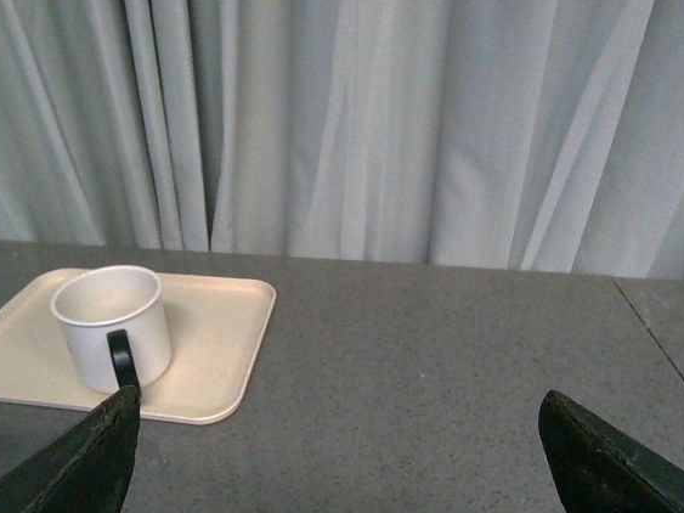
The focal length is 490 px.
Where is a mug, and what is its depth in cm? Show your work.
Pixel: (123, 325)
Edges: (65, 340), (165, 317)
Span in the image = √((165 - 65)² + (340 - 317)²) = 103 px
True span ≈ 8.5 cm
Depth = focal length · true span / span in the image = 490 · 8.5 / 103 = 40.4 cm
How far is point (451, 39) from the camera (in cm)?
49.8
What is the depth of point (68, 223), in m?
0.715
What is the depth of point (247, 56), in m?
0.536
